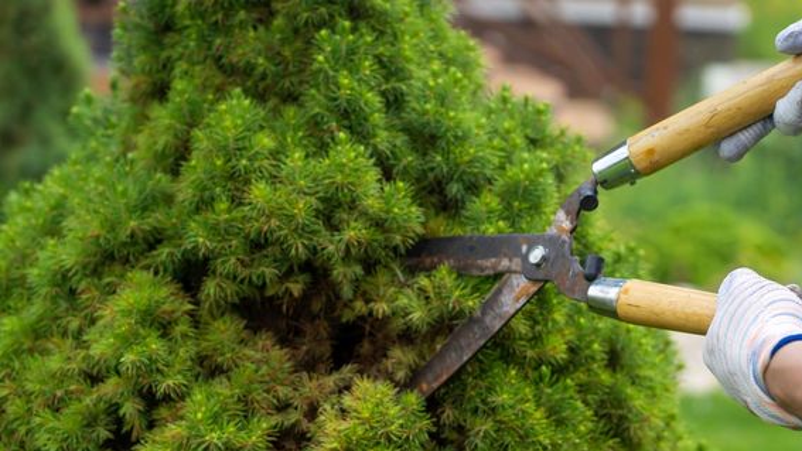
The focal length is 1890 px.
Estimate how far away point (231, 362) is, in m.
1.59
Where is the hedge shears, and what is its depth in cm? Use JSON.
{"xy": [613, 174], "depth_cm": 158.7}
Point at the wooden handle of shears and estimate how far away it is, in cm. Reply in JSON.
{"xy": [734, 108], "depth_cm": 153.5}
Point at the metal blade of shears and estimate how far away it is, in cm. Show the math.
Position in the image: (509, 283)
Edge pixels: (410, 382), (594, 192)
Size in pixels = √((594 - 410)² + (382 - 192)²) = 264 px
Physical size ≈ 22.2 cm
Depth = focal length · physical size / size in pixels = 1890 · 22.2 / 264 = 158.9 cm
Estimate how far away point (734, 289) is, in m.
1.40
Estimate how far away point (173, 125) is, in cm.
169.0
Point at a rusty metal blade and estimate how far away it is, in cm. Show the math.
Position in the image: (474, 253)
Edge pixels: (403, 258), (548, 242)
Size in pixels = √((548 - 403)² + (258 - 242)²) = 146 px
Physical size ≈ 12.4 cm
Depth = focal length · physical size / size in pixels = 1890 · 12.4 / 146 = 160.5 cm
